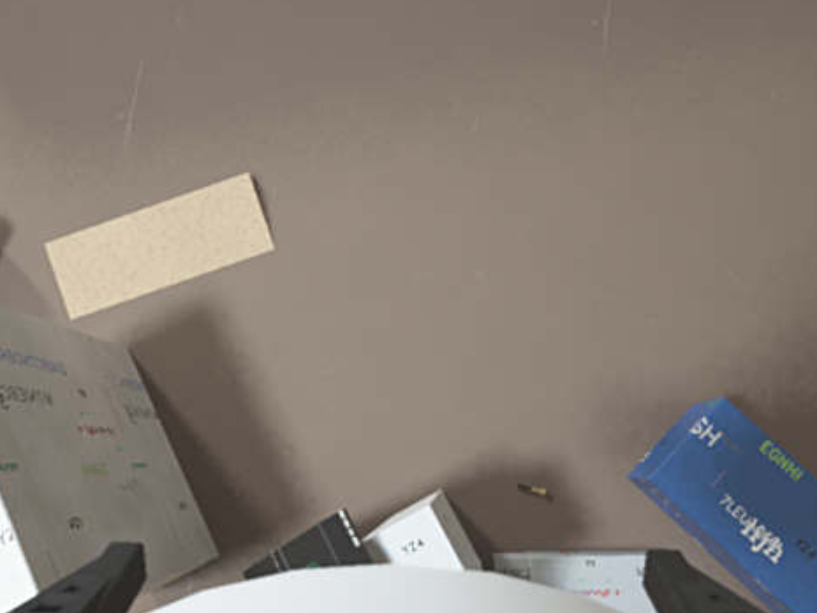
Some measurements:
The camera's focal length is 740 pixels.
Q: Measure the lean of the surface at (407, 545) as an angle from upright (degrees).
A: About 90 degrees.
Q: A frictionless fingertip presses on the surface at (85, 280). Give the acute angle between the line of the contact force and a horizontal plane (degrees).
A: About 80 degrees.
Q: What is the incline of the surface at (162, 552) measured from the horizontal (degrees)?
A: About 90 degrees.
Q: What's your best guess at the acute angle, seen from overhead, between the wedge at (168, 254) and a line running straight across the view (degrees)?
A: About 19 degrees.
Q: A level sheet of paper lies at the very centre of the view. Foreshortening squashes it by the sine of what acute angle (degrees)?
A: About 77 degrees.
